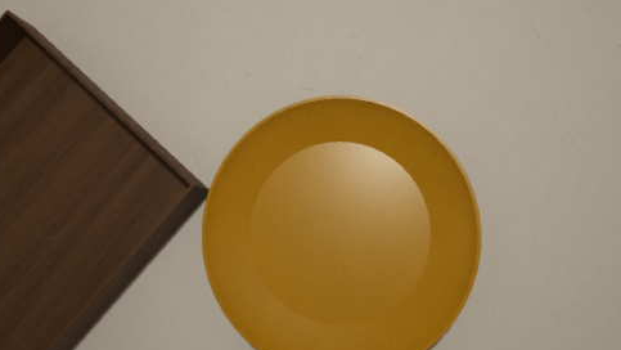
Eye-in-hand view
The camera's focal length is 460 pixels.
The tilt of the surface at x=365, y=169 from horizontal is 0 deg.
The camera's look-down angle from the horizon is 77 deg.
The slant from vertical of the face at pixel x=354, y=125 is 62 deg.
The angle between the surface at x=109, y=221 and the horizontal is 0 deg.
